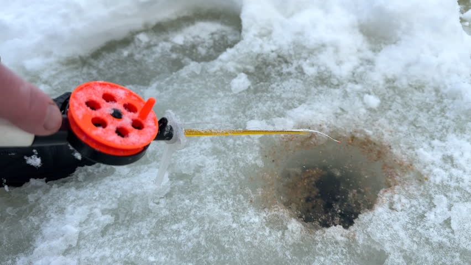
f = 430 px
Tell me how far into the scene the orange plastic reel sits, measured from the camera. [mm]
288
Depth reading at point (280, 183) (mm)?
423
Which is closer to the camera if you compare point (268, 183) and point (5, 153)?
point (5, 153)
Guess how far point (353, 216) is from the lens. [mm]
408
